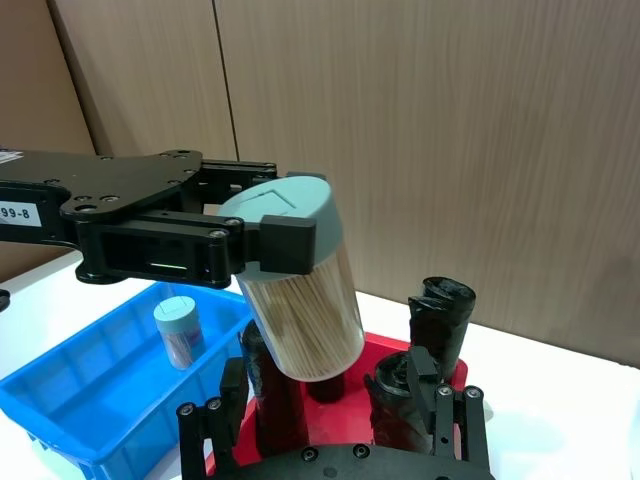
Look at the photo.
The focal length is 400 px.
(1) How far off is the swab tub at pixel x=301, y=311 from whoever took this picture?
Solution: 6.2 inches
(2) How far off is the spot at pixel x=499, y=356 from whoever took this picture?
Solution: 19.6 inches
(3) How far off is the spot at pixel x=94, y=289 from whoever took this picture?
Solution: 27.5 inches
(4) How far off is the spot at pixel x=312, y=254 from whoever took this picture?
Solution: 5.2 inches
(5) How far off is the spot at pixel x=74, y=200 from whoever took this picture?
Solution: 5.0 inches
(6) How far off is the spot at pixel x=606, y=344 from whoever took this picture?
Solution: 18.5 inches
